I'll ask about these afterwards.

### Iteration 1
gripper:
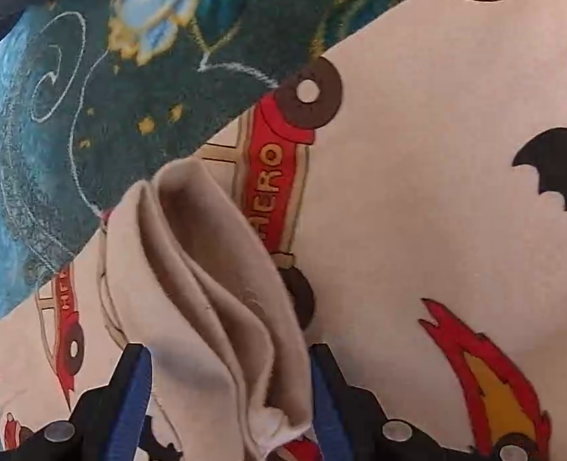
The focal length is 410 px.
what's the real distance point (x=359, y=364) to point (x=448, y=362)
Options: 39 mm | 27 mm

27 mm

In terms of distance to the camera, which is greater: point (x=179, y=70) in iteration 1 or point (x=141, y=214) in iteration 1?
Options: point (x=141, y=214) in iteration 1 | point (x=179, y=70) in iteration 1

point (x=179, y=70) in iteration 1

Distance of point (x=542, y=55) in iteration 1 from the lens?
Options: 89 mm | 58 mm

89 mm


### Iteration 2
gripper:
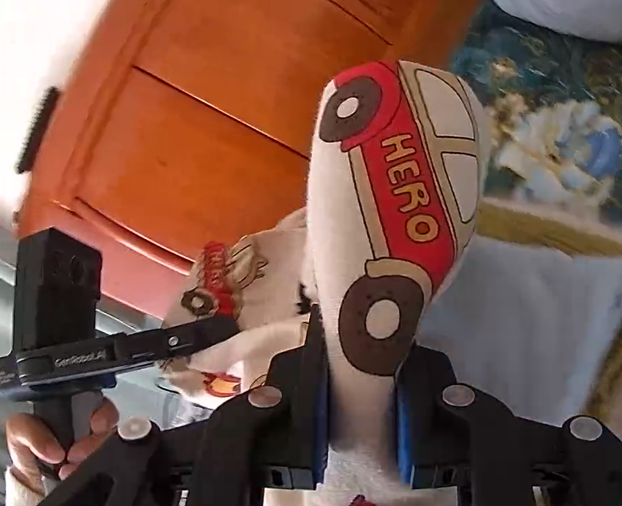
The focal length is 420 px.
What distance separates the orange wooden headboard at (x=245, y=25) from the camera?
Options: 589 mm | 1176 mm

589 mm

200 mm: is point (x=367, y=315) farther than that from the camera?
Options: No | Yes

No

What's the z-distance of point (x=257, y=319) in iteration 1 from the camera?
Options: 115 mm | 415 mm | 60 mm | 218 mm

115 mm

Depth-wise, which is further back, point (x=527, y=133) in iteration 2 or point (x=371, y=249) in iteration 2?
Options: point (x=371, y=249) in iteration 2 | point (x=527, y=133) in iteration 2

point (x=527, y=133) in iteration 2

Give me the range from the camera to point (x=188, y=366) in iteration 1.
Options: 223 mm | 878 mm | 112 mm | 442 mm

112 mm

